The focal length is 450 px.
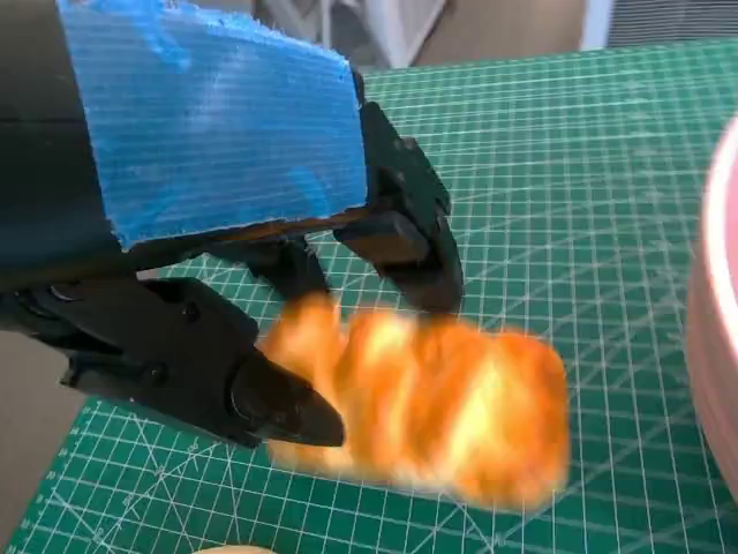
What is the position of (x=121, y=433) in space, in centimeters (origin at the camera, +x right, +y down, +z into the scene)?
(-11.3, 7.1, 20.6)

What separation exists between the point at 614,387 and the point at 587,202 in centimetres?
9.6

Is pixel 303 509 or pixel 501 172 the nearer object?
pixel 303 509

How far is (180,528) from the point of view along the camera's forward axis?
0.176 meters

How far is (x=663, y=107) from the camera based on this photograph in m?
0.248

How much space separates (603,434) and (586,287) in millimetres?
64

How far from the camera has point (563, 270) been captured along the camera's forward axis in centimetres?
20.4

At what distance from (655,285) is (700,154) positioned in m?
0.087

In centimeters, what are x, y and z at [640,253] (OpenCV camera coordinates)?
(12.2, -1.2, 20.1)

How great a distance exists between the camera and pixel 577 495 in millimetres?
152

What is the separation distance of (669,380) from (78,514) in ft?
0.796

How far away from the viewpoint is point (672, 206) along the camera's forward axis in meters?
0.211

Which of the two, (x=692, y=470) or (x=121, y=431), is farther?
(x=121, y=431)

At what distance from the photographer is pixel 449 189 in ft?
0.819

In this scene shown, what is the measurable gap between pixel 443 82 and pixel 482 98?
35 mm

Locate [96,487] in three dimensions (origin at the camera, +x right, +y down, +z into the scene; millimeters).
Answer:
(-117, 90, 193)

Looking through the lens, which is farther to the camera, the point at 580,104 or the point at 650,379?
the point at 580,104

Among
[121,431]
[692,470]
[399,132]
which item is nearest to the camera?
[692,470]

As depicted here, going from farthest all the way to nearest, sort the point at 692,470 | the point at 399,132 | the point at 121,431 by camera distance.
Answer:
the point at 399,132 > the point at 121,431 > the point at 692,470

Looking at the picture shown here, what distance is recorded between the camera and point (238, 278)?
245 mm

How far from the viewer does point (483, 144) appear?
0.866 feet

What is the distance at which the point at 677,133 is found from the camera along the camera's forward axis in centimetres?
23.6
